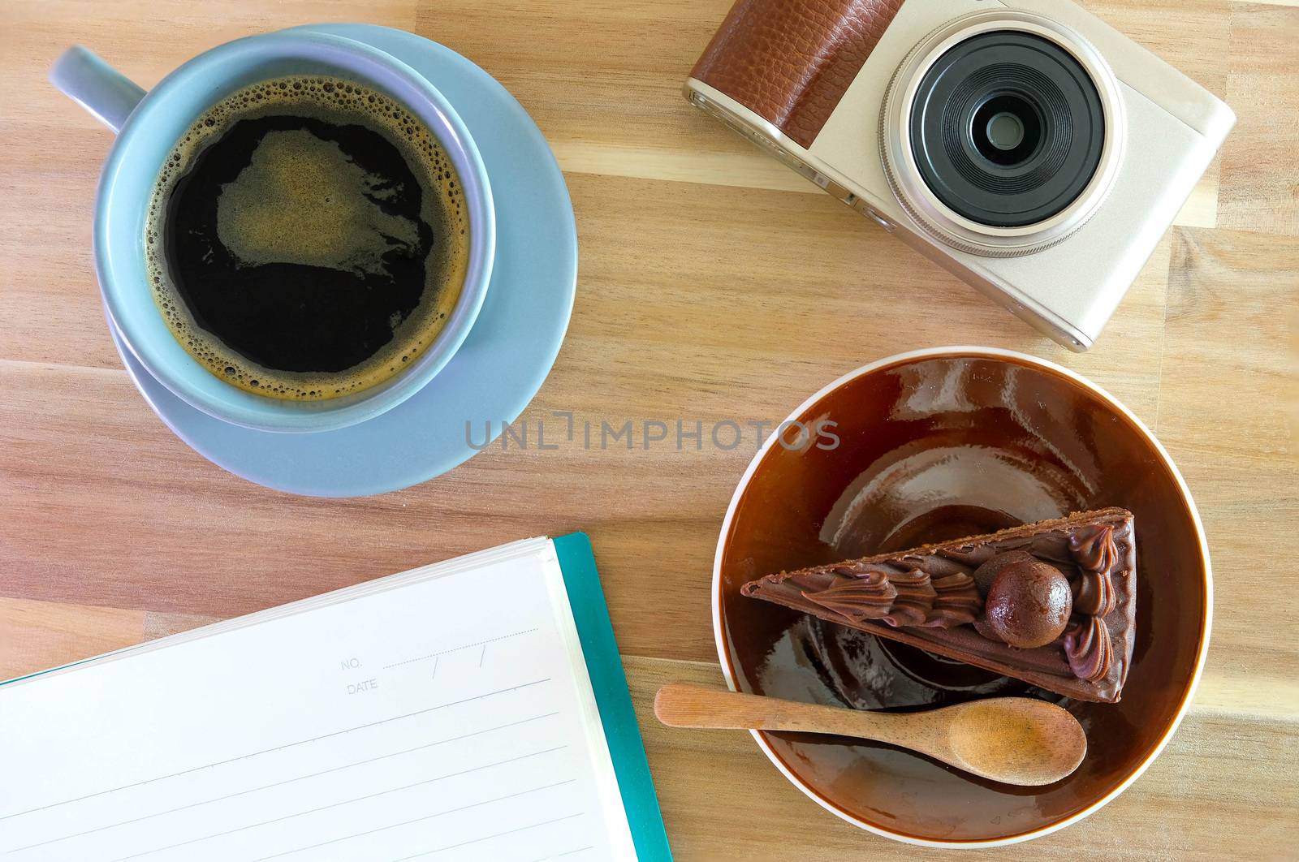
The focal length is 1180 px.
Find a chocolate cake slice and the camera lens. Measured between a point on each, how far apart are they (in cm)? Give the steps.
Chocolate cake slice: at (994, 599), depth ≈ 29.9 cm
Camera lens: at (1007, 129), depth ≈ 31.5 cm
Difference across the image ≈ 12.4 cm
Depth difference = 31.5 − 29.9 = 1.6 cm
Total distance = √(difference across the image² + depth difference²) = √(12.4² + 1.6²) = 12.5 cm
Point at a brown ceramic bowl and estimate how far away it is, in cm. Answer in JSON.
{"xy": [935, 492], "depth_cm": 33.5}
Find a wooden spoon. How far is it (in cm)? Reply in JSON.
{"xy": [930, 731], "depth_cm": 31.7}
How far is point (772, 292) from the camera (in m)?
0.347
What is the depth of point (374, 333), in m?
0.306
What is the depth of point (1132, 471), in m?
0.320
